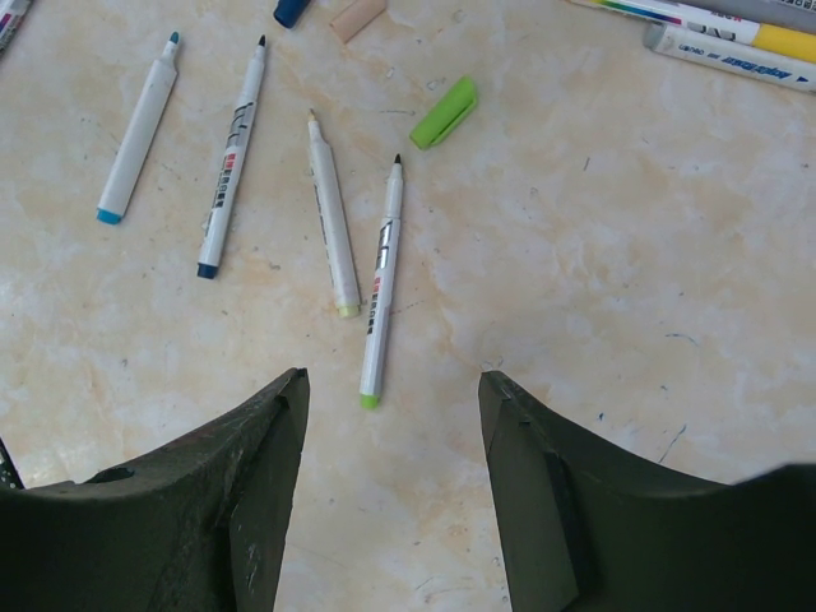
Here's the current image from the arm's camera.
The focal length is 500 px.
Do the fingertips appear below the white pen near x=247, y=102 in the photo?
Yes.
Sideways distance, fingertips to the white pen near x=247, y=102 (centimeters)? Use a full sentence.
The horizontal offset in the image from the tool tip to the white pen near x=247, y=102 is 8.2 centimeters left.
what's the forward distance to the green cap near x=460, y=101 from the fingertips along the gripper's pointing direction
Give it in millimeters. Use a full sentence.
The along-axis distance from the fingertips to the green cap near x=460, y=101 works out to 168 millimeters.
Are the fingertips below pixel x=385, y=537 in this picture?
No.
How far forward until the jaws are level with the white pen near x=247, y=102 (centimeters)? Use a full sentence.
The gripper's remaining advance to be level with the white pen near x=247, y=102 is 17.7 centimeters.
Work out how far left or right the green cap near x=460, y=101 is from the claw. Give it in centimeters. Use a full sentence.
Laterally, the green cap near x=460, y=101 lies away from the gripper tips by 3.2 centimeters right.
